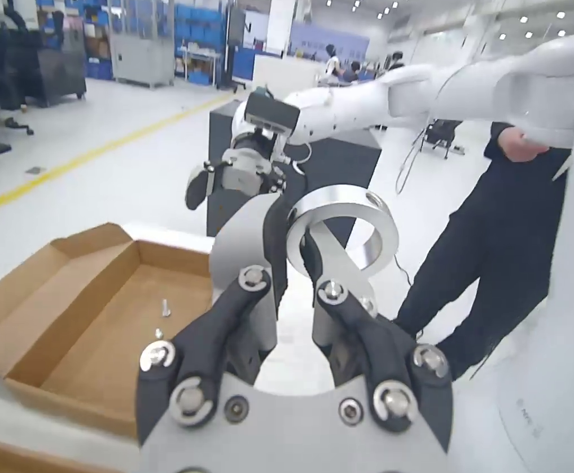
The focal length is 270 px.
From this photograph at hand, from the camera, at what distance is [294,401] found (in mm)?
63

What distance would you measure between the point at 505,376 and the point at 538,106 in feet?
1.137

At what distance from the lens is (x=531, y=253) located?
2.435ft

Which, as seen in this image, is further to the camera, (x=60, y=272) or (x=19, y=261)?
(x=19, y=261)

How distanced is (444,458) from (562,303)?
30.4 centimetres

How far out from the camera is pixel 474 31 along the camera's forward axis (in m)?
5.586

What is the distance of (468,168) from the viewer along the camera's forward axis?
14.423 ft

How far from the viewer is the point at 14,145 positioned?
98.85 inches

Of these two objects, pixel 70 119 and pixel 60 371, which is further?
pixel 70 119

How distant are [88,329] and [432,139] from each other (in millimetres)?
5813

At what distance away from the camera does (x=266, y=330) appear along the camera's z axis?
0.317 feet

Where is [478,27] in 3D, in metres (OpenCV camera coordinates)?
(4.422, -4.829, 5.563)

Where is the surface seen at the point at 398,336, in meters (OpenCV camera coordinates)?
(0.032, 0.029, 0.078)

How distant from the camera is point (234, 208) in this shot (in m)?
1.350

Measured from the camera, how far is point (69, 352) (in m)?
0.436

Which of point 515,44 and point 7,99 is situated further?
point 515,44

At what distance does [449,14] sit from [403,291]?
7.611 metres

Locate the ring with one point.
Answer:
(378, 250)
